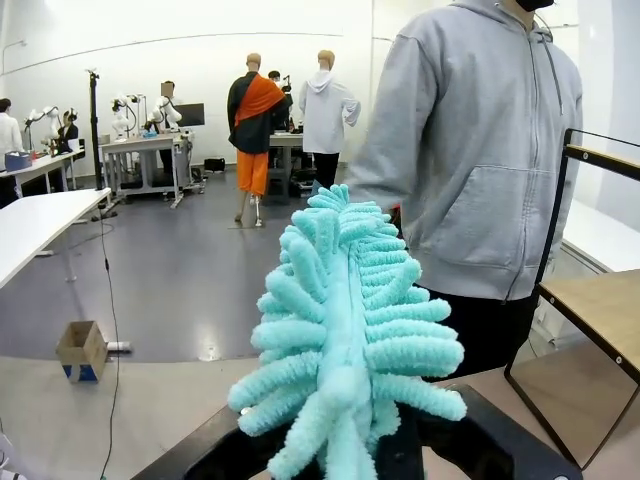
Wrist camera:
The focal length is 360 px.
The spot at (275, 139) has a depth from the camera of 380 centimetres.
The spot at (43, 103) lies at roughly 476 centimetres from the camera.
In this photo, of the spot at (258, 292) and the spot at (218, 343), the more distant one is the spot at (258, 292).
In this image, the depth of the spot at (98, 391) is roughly 142 centimetres.
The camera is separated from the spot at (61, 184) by 395 centimetres.
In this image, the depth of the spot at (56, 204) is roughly 127 centimetres.
